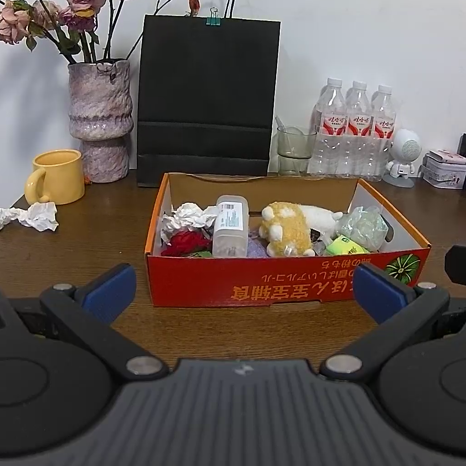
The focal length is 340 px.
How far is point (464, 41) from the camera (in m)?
0.709
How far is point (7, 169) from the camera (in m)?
0.724
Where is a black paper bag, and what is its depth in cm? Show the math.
Location: (208, 96)
Edges: (138, 76), (275, 84)
Span in pixels = sqrt((275 - 138)^2 + (84 - 76)^2) = 137 px
Real span ≈ 25.3 cm
Depth = focal length * real span / span in pixels = 340 * 25.3 / 137 = 62.8 cm
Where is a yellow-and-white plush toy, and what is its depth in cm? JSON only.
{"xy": [293, 226], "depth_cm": 43.6}
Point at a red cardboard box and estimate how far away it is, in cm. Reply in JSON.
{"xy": [284, 285], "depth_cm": 35.2}
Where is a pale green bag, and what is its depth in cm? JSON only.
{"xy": [366, 226], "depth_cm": 46.0}
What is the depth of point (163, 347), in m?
0.299
